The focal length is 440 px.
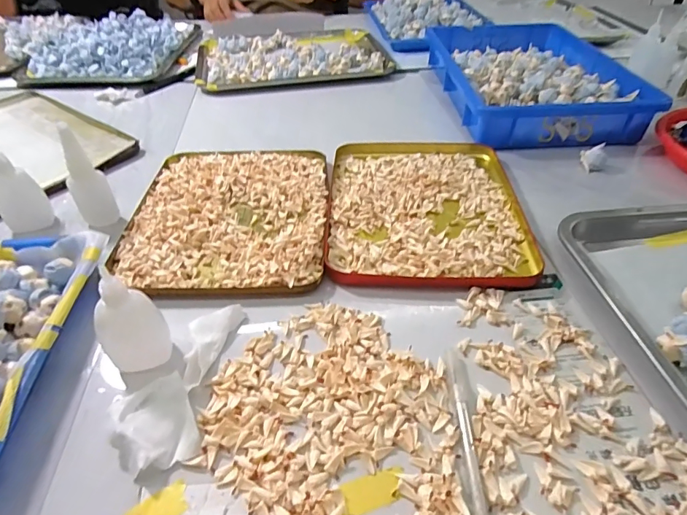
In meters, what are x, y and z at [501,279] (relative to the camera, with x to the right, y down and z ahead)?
(0.142, 0.019, 0.397)

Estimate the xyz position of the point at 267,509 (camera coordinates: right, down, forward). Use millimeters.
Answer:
(-44, 147, 258)

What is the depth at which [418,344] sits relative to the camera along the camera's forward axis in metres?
0.350

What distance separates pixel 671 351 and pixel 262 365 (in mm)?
299

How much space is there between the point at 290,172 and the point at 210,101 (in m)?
0.290

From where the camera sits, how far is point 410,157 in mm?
561

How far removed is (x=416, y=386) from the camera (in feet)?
1.043

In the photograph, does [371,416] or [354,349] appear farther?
[354,349]

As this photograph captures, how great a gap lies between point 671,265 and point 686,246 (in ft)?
0.134

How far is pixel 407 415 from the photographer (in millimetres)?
303

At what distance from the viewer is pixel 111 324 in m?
0.307

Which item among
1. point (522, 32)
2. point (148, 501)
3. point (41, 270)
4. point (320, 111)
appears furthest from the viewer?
point (522, 32)

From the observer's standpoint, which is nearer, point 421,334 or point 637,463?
point 637,463

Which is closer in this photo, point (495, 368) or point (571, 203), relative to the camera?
point (495, 368)

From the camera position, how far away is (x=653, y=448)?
284 mm

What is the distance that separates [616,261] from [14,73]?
0.964m

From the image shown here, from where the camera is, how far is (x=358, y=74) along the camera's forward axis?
766 millimetres

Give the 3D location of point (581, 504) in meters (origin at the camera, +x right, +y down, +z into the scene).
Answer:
(0.140, 0.145, 0.260)

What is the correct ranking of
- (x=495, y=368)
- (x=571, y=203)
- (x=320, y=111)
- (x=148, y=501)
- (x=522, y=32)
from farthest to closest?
1. (x=522, y=32)
2. (x=320, y=111)
3. (x=571, y=203)
4. (x=495, y=368)
5. (x=148, y=501)

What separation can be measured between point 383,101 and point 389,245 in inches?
14.92

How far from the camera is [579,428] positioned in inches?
11.61

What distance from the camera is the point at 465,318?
14.46 inches

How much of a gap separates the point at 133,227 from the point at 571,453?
16.55 inches
